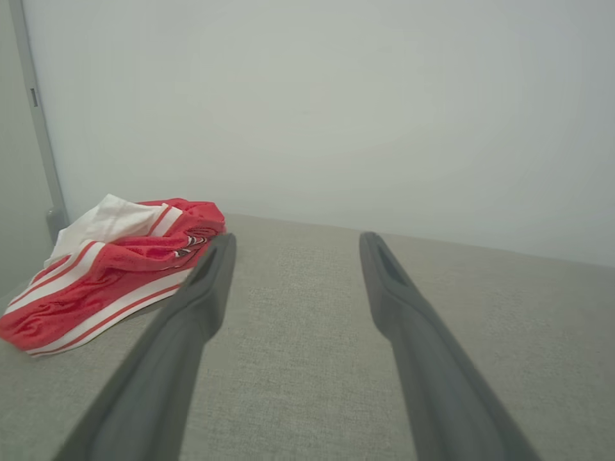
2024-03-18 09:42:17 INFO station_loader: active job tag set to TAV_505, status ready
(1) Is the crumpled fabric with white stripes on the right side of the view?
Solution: No, it's on the left.
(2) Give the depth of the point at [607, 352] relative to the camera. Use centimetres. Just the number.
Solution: 29.4
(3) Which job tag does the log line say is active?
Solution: The active job tag is TAV_505.
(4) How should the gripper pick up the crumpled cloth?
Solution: Pinch a raised fold and lift gently.
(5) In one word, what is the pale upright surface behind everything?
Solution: Wall
